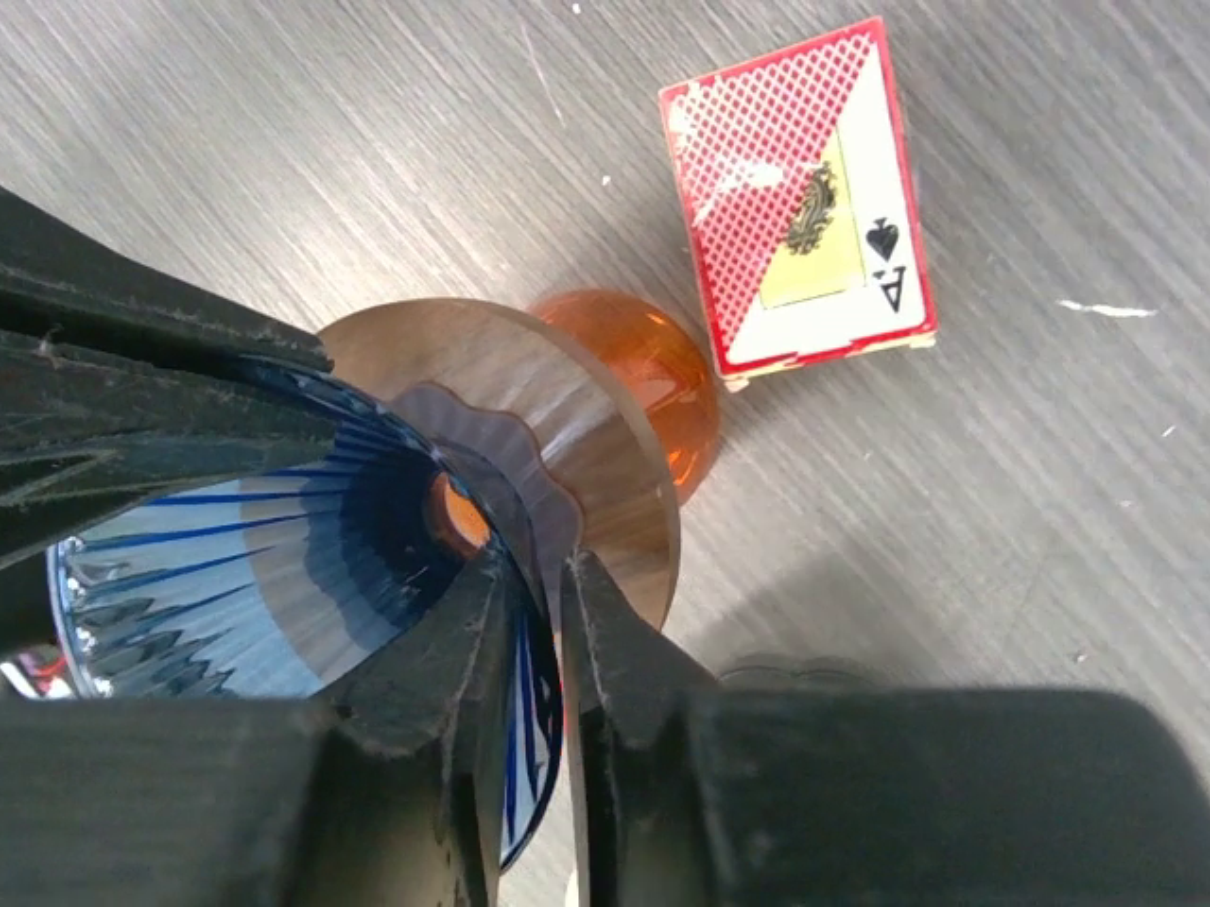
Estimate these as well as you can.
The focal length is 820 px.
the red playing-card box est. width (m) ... 0.064
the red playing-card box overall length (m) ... 0.091
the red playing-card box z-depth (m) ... 0.239
